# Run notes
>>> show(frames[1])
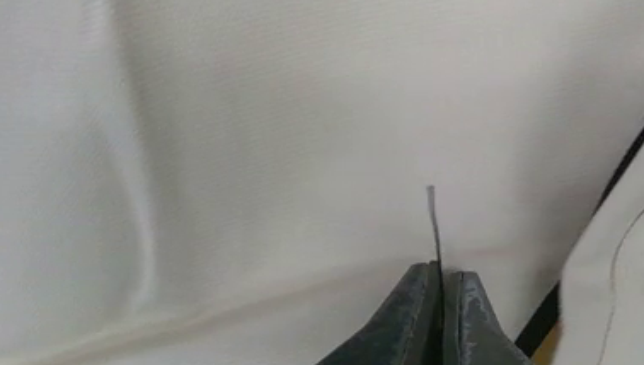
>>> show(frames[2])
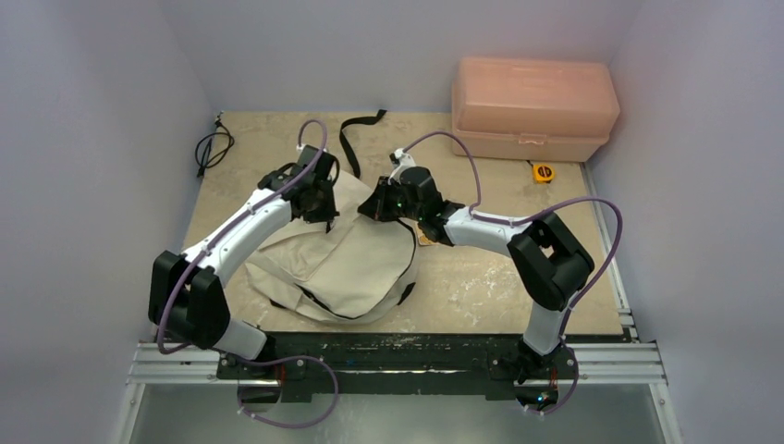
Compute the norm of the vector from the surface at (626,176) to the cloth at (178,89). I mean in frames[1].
Approx. 10.4 cm.
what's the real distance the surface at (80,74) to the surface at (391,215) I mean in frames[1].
Approx. 7.6 cm.
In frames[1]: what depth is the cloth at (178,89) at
Approx. 17.3 cm.
